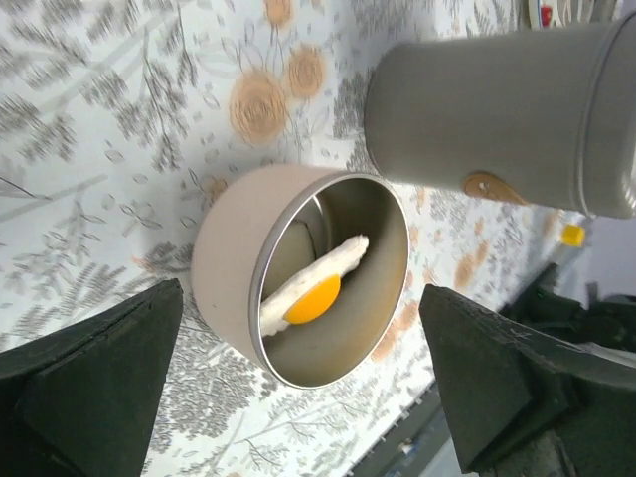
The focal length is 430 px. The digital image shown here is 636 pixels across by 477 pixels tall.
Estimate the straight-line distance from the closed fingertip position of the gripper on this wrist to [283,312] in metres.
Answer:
0.080

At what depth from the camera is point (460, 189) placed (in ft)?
0.936

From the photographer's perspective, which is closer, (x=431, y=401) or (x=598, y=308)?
(x=431, y=401)

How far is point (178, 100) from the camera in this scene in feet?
0.669

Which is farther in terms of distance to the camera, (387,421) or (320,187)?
(387,421)

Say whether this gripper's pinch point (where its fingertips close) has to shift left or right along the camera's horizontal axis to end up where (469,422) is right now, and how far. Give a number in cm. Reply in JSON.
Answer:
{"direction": "right", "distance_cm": 4.4}

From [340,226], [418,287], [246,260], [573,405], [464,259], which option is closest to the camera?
[573,405]

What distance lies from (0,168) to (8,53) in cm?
4.3

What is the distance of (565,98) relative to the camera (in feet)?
0.696

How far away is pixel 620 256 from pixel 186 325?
0.893m

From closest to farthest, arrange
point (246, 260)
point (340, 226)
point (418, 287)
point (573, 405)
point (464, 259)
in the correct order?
point (573, 405)
point (246, 260)
point (340, 226)
point (418, 287)
point (464, 259)

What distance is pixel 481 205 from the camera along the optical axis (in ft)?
1.544

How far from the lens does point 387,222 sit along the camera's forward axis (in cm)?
25.2

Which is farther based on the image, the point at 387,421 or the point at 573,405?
the point at 387,421

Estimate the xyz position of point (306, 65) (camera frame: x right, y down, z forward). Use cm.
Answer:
(-0.7, -10.3, 25.5)

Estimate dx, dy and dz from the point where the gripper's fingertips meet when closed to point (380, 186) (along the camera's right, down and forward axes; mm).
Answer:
(38, -48, 78)

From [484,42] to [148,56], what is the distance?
193mm

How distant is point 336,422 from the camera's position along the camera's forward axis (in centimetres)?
36.3

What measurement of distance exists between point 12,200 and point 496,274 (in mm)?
521

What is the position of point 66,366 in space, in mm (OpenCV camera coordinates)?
(-48, 24, 79)

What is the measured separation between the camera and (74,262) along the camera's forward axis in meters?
0.186

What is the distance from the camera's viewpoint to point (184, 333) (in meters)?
0.236

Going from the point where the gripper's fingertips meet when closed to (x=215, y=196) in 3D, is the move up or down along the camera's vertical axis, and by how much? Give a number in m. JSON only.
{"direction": "up", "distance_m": 0.043}

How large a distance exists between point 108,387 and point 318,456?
0.999 ft

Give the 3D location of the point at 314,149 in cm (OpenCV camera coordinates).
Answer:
(-0.2, -5.7, 27.5)

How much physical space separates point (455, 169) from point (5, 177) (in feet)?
0.772

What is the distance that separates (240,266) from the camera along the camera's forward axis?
0.613ft
